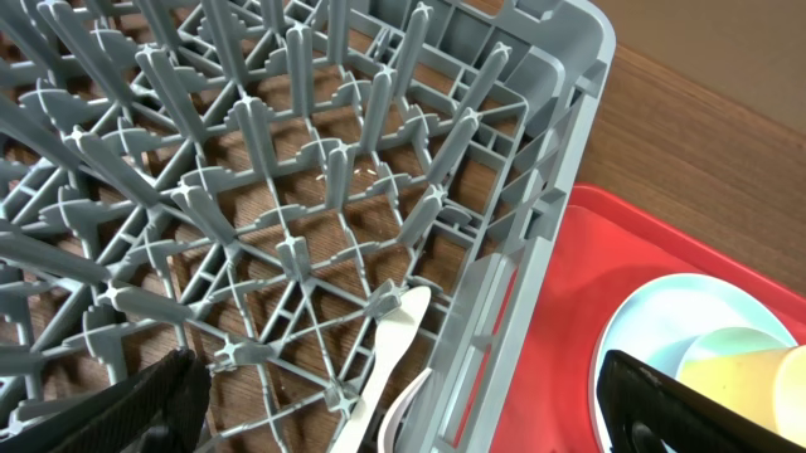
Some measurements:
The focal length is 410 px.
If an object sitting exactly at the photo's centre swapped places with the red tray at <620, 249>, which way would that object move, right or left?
right
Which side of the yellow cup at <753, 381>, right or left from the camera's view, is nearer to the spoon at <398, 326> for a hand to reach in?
left
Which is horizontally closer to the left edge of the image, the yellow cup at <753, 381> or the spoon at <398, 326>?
the spoon
